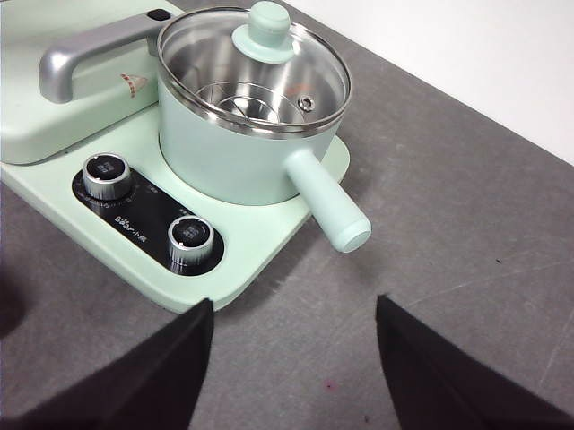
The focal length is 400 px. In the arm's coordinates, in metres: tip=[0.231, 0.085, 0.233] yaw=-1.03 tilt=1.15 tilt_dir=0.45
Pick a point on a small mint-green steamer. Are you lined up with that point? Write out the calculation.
Small mint-green steamer: at (278, 78)
Where the gripper would land if lowered vertically: below the picture
Gap right in the picture: about -0.002 m
Gap up in the picture: about 0.261 m
Picture right, in the arm's axes = (cos(yaw), sin(yaw)) = (cos(-1.03), sin(-1.03)) = (0.515, -0.857)
Picture up, in the arm's axes = (-sin(yaw), cos(yaw)) = (0.857, 0.515)
Move = gap right * picture right + gap up * picture up = -0.002 * (0.515, -0.857) + 0.261 * (0.857, 0.515) = (0.223, 0.136) m
New position = tip + move = (0.231, 0.085) + (0.223, 0.136) = (0.454, 0.221) m
Length of the move = sqrt(0.223^2 + 0.136^2) = 0.261 m
Lined up (within 0.02 m)? 0.261 >= 0.02, so no
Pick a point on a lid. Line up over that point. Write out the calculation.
Lid: at (257, 75)
Where the gripper would land if lowered vertically: below the picture
Gap right in the picture: about -0.020 m
Gap up in the picture: about 0.264 m
Picture right, in the arm's axes = (cos(yaw), sin(yaw)) = (cos(-1.03), sin(-1.03)) = (0.515, -0.857)
Picture up, in the arm's axes = (-sin(yaw), cos(yaw)) = (0.857, 0.515)
Move = gap right * picture right + gap up * picture up = -0.020 * (0.515, -0.857) + 0.264 * (0.857, 0.515) = (0.216, 0.153) m
New position = tip + move = (0.231, 0.085) + (0.216, 0.153) = (0.447, 0.238) m
Length of the move = sqrt(0.216^2 + 0.153^2) = 0.265 m
Lined up before moving (within 0.02 m)? 0.265 >= 0.02, so no
